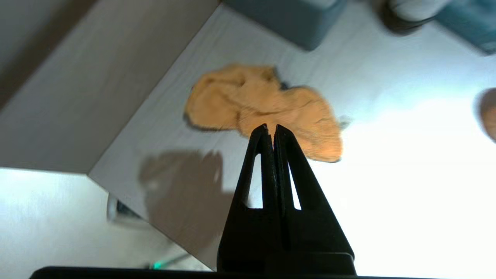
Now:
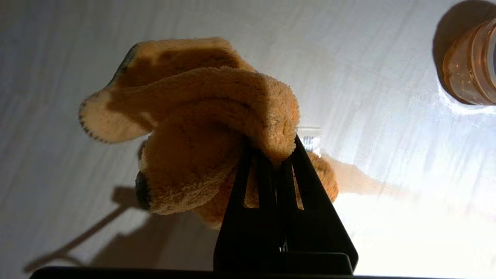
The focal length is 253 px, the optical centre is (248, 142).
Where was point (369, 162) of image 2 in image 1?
[428, 173]
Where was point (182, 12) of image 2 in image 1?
[323, 74]
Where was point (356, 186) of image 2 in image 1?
[420, 186]
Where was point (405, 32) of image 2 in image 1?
[449, 100]
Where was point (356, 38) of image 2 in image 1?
[418, 99]
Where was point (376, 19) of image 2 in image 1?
[430, 91]
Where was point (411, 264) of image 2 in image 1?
[464, 254]
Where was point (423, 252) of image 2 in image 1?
[473, 246]
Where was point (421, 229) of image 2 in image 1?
[469, 227]
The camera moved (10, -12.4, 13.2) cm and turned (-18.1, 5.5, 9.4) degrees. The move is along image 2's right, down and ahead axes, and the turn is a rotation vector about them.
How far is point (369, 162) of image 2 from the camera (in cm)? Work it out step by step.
In image 1: (428, 173)
Lens distortion: small
Without the rotation = (428, 173) rotated by (18.1, -5.5, -9.4) degrees = (394, 66)
Disparity in y = 66 − 162 = -96 px
Pixels from centre = 66 − 142 = -76 px
Depth = (focal length × move down − pixels from centre × move ahead) ÷ disparity = (253 × (-12.4) − (-76) × 13.2) ÷ (-96) = (-3137.2 − (-1003.2)) ÷ (-96) = -2134 ÷ (-96) = 22.2 cm
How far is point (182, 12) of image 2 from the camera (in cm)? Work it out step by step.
In image 1: (323, 74)
Lens distortion: small
Without the rotation = (323, 74) rotated by (18.1, -5.5, -9.4) degrees = (286, -32)
Disparity in x = 286 − 182 = 104 px
Pixels from centre = 286 − 248 = 38 px
Depth = (focal length × move right − pixels from centre × move ahead) ÷ disparity = (253 × 10 − 38 × 13.2) ÷ 104 = (2530 − 501.6) ÷ 104 = 2028.4 ÷ 104 = 19.5 cm
